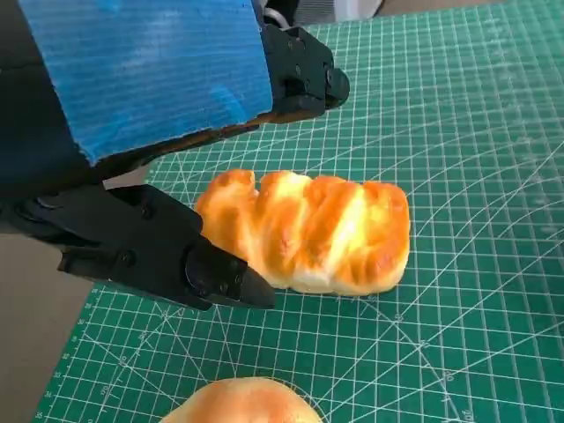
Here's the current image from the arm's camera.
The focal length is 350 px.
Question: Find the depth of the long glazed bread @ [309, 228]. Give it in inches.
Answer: 6.1 in, roughly.

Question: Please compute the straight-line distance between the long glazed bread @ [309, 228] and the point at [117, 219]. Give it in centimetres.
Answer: 9.3 cm or so.

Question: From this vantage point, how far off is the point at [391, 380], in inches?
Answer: I'd say 6.0 in.

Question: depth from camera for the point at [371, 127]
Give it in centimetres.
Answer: The point at [371, 127] sits about 23.9 cm away.

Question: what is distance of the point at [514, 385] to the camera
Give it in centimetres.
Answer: Around 14.3 cm.

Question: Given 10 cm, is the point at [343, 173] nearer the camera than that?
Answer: No

